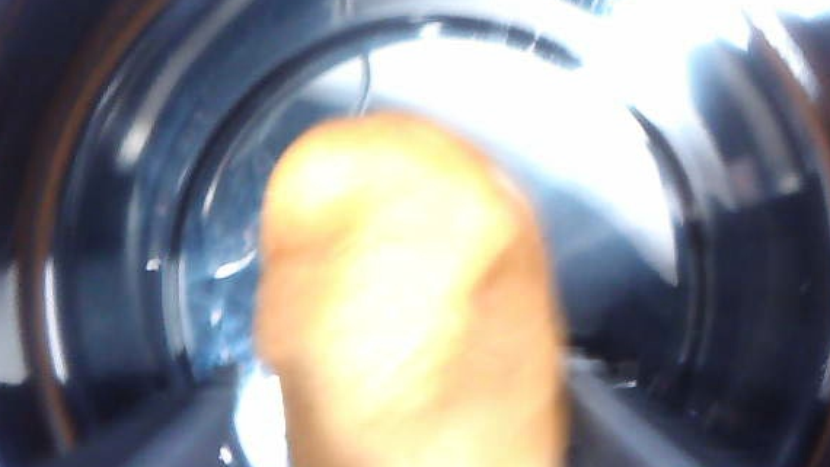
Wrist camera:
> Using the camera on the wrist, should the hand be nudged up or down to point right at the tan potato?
up
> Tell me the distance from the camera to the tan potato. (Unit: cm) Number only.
9.6
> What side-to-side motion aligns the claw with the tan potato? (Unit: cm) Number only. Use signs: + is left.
0.1
